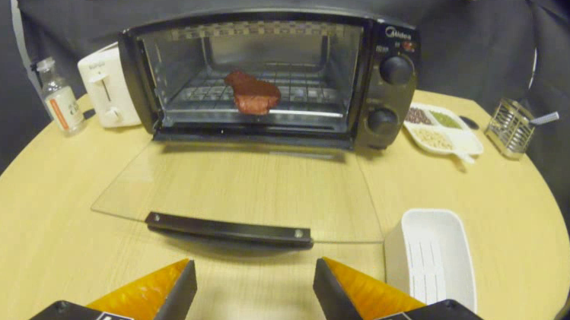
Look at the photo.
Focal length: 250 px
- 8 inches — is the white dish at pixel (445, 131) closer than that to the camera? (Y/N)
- N
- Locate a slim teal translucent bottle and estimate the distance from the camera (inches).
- I can't find the slim teal translucent bottle in this picture.
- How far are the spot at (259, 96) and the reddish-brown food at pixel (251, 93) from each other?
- about 0.5 inches
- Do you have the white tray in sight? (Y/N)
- Y
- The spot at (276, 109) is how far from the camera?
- about 12.1 inches
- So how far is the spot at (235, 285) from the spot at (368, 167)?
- about 8.8 inches
